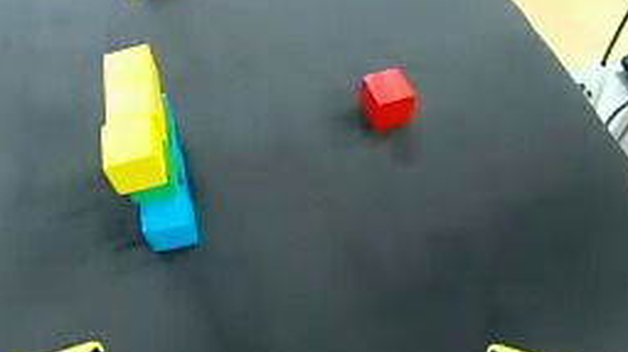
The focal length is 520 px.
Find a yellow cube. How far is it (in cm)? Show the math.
Pixel: (134, 139)
Endpoints: (134, 114), (134, 193)
Apparent size = 193 - 114 = 79 px
Physical size ≈ 4.5 cm
Depth = focal length · physical size / apparent size = 520 · 4.5 / 79 = 29.6 cm
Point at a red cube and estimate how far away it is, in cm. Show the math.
Pixel: (385, 89)
Endpoints: (379, 71), (397, 127)
Apparent size = √((397 - 379)² + (127 - 71)²) = 59 px
Physical size ≈ 4.3 cm
Depth = focal length · physical size / apparent size = 520 · 4.3 / 59 = 37.9 cm
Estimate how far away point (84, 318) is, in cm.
31.1
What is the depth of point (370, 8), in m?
0.465
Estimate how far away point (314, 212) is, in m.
0.349
